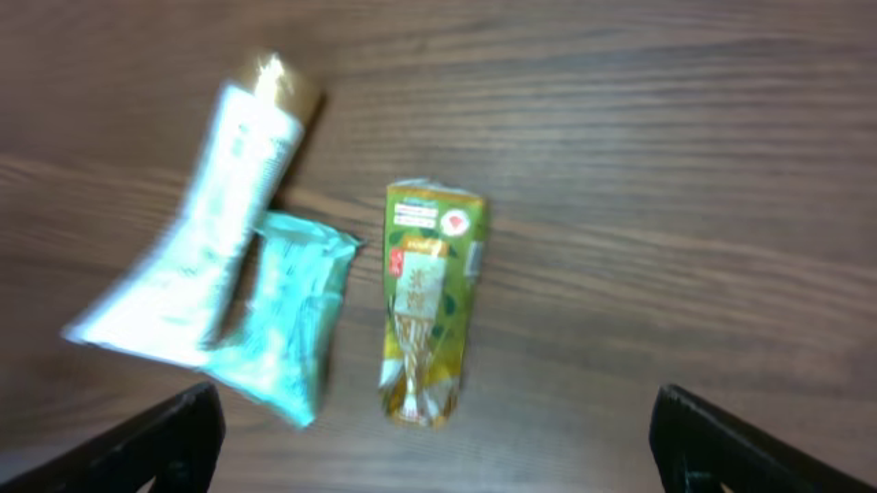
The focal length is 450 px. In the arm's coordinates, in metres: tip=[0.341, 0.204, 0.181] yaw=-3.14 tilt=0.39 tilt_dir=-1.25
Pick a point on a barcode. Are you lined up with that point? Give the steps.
Barcode: at (473, 262)
Going straight down, the gripper lands at: (472, 290)
Error right in the image ≈ 0.001 m
Error up in the image ≈ 0.017 m
Image right, in the arm's axes = (cos(yaw), sin(yaw)) = (cos(-3.14), sin(-3.14)) = (-1.000, -0.002)
Image up, in the arm's axes = (-sin(yaw), cos(yaw)) = (0.002, -1.000)
Move = error right × image right + error up × image up = 0.001 × (-1.000, -0.002) + 0.017 × (0.002, -1.000) = (-0.001, -0.017) m
Goal = tip + move = (0.341, 0.204) + (-0.001, -0.017) = (0.340, 0.187) m
Distance to move = √((-0.001)² + (-0.017)²) = 0.017 m
Lined up (within 0.02 m)? 0.017 < 0.02, so yes
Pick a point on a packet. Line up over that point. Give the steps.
Packet: at (436, 214)
Going straight down, the gripper lands at: (472, 290)
Error right in the image ≈ -0.019 m
Error up in the image ≈ 0.043 m
Image right, in the arm's axes = (cos(yaw), sin(yaw)) = (cos(-3.14), sin(-3.14)) = (-1.000, -0.002)
Image up, in the arm's axes = (-sin(yaw), cos(yaw)) = (0.002, -1.000)
Move = error right × image right + error up × image up = -0.019 × (-1.000, -0.002) + 0.043 × (0.002, -1.000) = (0.019, -0.043) m
Goal = tip + move = (0.341, 0.204) + (0.019, -0.043) = (0.360, 0.161) m
Distance to move = √(0.019² + (-0.043)²) = 0.047 m
Already lined up (within 0.02 m)? 0.047 ≥ 0.02, so no
